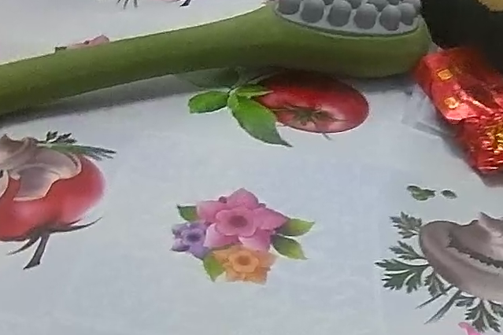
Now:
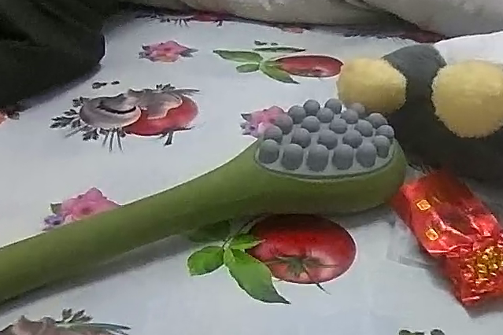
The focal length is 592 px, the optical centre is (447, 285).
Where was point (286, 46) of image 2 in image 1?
out of view
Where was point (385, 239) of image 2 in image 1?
[401, 105]
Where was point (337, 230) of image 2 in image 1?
[351, 91]
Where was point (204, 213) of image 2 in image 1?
[211, 55]
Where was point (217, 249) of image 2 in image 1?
[222, 94]
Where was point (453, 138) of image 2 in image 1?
[482, 13]
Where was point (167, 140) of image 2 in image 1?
[184, 2]
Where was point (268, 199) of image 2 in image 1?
[282, 48]
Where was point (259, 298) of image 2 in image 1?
[259, 139]
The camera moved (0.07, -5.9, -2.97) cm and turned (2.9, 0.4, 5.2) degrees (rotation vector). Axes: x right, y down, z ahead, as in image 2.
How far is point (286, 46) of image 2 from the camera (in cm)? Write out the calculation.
Match in image 1: out of view, so can't triangulate
Estimated depth ≈ 57.6 cm
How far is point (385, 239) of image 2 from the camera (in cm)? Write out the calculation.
Match in image 1: (401, 105)
Lens distortion: too large to triangulate
Estimated depth ≈ 38.7 cm
